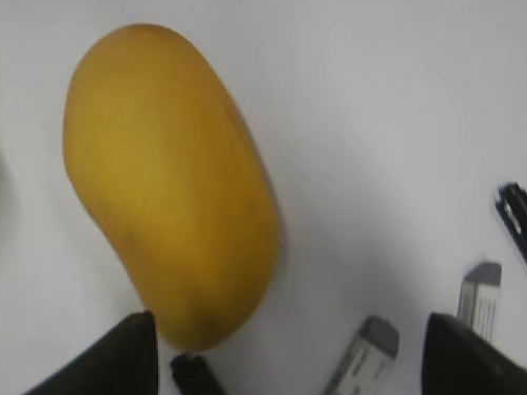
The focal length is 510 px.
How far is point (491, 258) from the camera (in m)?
0.242
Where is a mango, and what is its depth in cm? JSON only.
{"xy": [165, 168], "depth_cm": 17.4}
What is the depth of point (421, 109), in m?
0.243
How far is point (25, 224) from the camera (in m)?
0.216
